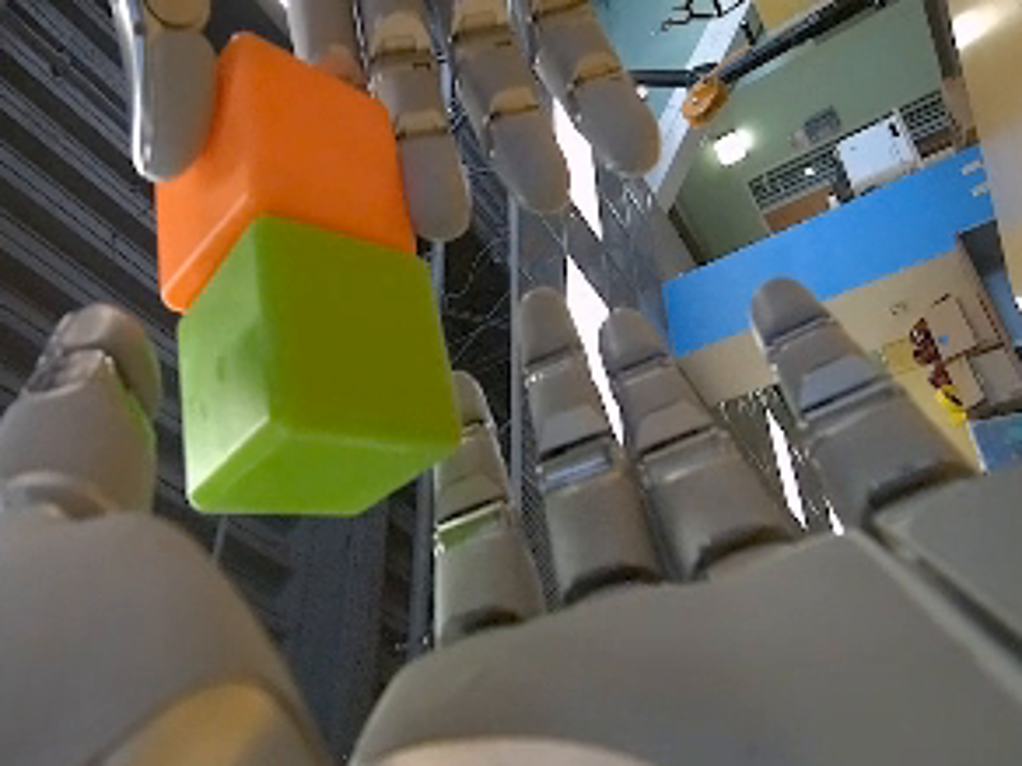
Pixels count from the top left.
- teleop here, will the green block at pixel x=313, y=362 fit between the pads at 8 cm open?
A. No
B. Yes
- B
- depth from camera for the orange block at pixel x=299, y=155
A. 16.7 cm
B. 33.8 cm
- A
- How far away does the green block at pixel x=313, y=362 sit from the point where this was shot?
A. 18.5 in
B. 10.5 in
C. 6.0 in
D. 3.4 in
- C
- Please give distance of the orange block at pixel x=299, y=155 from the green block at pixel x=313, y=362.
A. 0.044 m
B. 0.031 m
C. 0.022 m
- A
